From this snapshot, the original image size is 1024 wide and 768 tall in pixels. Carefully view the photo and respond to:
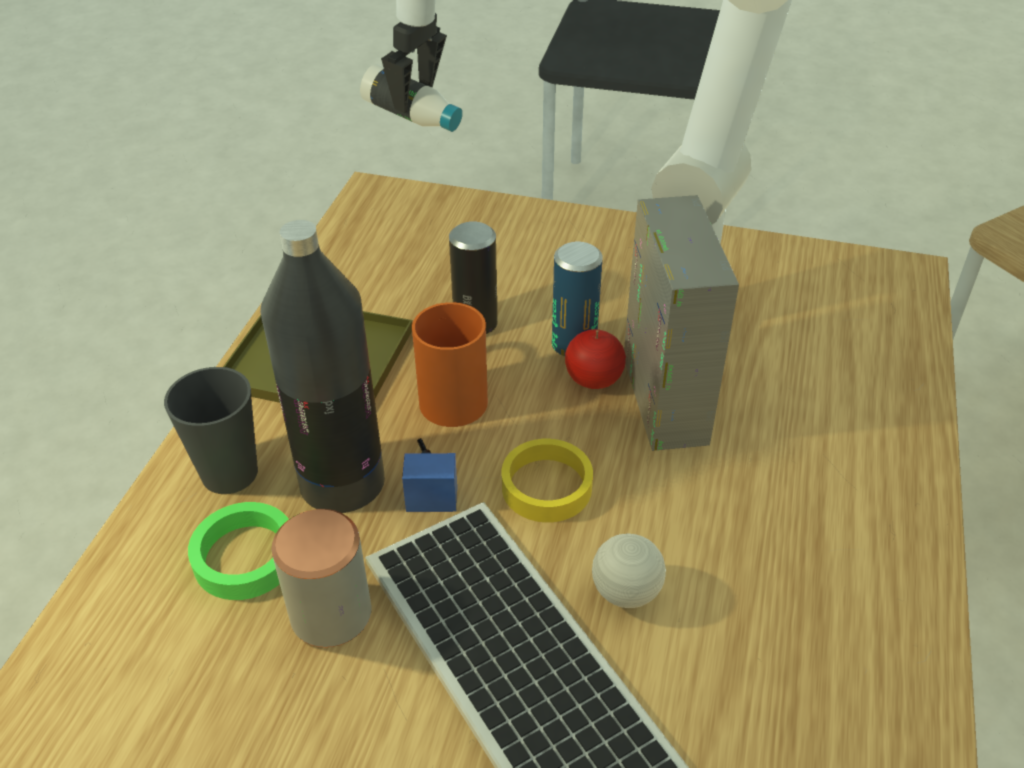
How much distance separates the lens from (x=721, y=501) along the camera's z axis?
104.7cm

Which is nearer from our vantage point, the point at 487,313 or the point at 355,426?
the point at 355,426

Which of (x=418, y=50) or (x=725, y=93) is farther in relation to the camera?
(x=418, y=50)

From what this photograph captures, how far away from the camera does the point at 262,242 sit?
8.586 feet

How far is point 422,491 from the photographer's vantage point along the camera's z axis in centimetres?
101.7

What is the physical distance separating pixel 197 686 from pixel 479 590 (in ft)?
0.848

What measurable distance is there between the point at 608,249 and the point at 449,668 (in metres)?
0.656

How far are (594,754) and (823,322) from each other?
25.18 inches

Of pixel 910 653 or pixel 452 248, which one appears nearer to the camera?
pixel 910 653

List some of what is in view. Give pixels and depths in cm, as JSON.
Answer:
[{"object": "bottle", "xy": [323, 375], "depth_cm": 91.1}, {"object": "box", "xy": [678, 320], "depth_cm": 97.6}]

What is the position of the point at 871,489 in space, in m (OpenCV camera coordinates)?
(0.367, 0.108, 1.057)

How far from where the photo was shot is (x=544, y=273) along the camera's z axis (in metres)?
1.325

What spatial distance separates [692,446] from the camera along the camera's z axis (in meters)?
1.100

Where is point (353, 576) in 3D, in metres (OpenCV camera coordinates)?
(-0.134, 0.163, 0.879)

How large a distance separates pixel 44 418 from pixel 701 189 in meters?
1.621

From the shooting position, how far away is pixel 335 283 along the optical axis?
2.899 ft

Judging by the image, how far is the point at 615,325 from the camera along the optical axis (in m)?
1.249

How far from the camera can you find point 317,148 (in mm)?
2949
